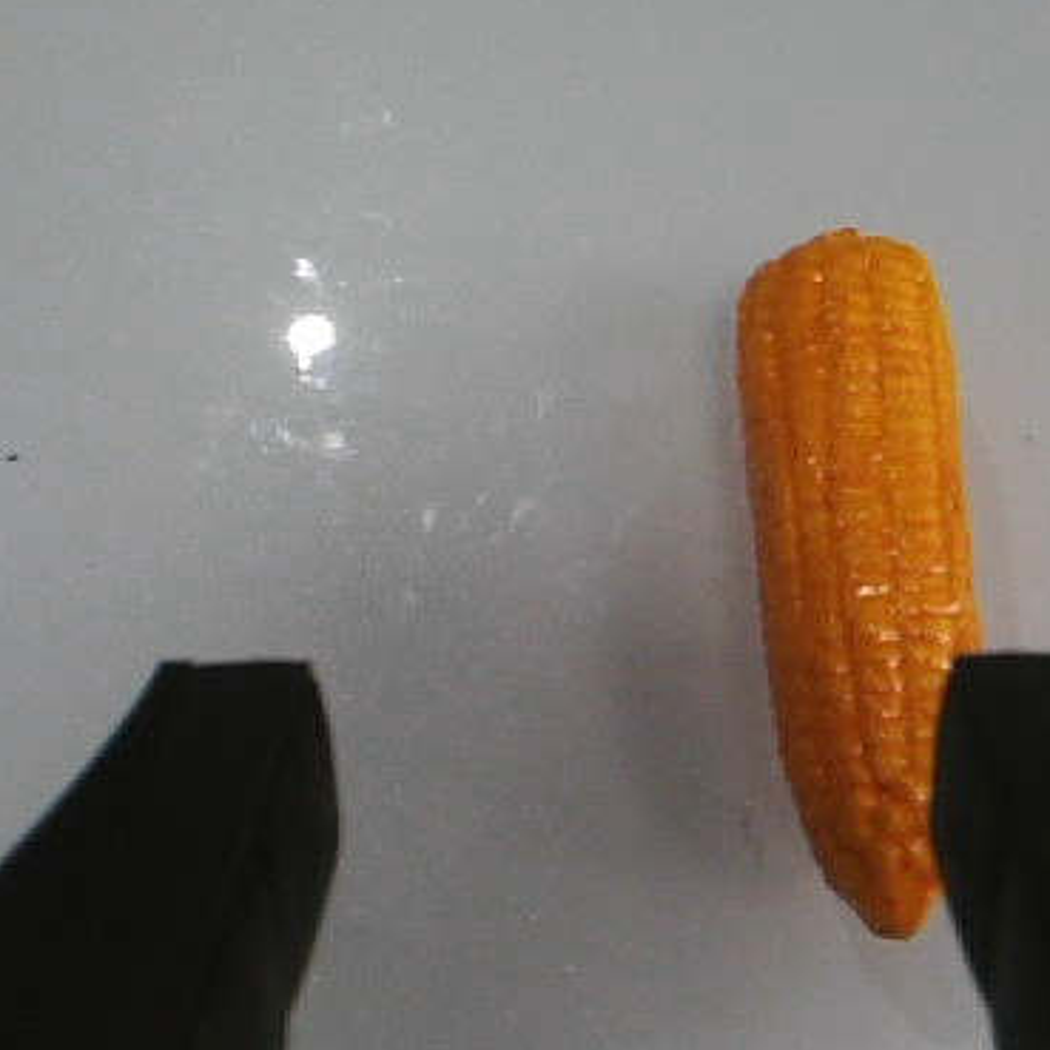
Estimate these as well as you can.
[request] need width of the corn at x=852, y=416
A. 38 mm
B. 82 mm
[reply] A.
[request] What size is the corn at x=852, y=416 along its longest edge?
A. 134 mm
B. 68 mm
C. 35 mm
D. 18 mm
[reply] A.
